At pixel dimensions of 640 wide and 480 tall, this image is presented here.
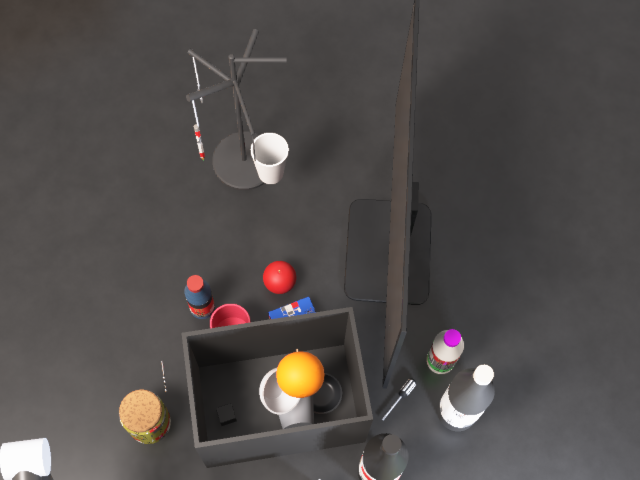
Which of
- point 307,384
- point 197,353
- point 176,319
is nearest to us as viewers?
point 307,384

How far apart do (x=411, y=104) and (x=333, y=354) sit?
551 mm

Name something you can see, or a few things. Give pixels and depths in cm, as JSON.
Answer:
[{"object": "bottle", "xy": [466, 398], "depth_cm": 165.5}, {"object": "jar", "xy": [144, 416], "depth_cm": 172.8}]

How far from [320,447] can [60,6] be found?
1.14 m

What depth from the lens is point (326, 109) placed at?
209.7 centimetres

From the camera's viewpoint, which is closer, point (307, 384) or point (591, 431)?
point (307, 384)

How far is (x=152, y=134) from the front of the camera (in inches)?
81.41

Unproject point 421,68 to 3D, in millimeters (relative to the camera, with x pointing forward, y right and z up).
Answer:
(2139, 223, 377)

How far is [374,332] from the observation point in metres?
1.92

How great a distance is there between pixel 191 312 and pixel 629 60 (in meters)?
1.11

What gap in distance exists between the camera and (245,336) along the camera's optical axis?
1.74m

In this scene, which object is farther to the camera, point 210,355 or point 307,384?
point 210,355

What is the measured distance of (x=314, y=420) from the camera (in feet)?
6.06

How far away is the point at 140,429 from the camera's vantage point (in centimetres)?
171.9

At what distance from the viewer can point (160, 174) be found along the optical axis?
2034 mm

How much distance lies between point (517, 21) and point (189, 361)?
1099 millimetres

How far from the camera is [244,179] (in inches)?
79.42

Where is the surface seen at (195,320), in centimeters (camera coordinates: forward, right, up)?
(191.8, -24.5, -15.9)
